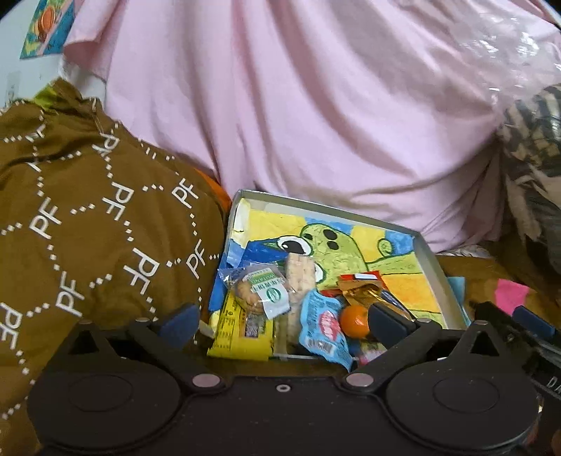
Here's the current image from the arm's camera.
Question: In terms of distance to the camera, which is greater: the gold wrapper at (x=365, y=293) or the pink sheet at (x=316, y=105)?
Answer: The pink sheet is farther.

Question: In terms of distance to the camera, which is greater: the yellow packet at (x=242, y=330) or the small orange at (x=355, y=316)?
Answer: The small orange is farther.

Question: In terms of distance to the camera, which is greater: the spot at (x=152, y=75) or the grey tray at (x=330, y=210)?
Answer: The grey tray at (x=330, y=210) is farther.

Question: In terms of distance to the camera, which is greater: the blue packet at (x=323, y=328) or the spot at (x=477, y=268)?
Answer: The spot at (x=477, y=268) is farther.

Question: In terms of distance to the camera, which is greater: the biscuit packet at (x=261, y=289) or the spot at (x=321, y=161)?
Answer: The spot at (x=321, y=161) is farther.

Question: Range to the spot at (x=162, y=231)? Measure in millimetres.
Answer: It's roughly 212 mm from the lens.

